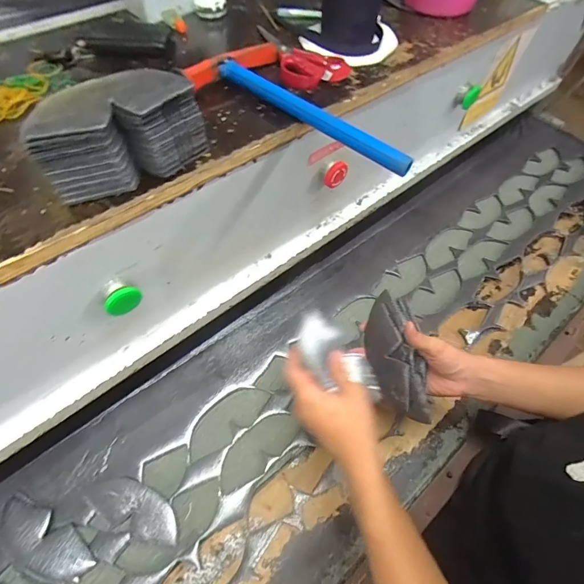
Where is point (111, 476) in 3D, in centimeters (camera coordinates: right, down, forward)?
(-24.5, 25.1, 48.9)

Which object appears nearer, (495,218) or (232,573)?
(232,573)

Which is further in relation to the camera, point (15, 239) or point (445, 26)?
point (445, 26)

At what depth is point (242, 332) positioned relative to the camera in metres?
0.614

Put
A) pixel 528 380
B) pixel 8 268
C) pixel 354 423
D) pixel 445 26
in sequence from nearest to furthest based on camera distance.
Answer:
1. pixel 8 268
2. pixel 354 423
3. pixel 528 380
4. pixel 445 26

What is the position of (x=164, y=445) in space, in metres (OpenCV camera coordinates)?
(-0.183, 0.219, 0.516)

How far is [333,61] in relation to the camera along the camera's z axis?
455mm

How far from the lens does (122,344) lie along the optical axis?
483mm

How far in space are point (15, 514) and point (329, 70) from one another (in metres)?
0.689

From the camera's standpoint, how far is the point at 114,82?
306mm

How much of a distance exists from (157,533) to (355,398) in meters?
0.313

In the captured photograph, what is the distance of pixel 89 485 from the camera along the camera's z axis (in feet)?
1.584

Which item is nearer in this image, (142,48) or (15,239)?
(15,239)

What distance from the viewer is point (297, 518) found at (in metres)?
0.478

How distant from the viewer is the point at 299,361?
0.452m

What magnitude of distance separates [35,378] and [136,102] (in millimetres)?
363

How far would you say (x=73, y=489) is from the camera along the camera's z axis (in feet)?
1.576

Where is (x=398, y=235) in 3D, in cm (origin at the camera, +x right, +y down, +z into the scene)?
(21.5, -11.4, 72.8)

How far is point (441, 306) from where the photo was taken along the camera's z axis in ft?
2.143

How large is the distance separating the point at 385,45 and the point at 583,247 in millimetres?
589

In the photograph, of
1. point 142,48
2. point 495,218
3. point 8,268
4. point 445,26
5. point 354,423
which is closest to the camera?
point 8,268

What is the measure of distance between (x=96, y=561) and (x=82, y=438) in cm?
15.3

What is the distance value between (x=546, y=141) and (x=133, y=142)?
99.8 cm
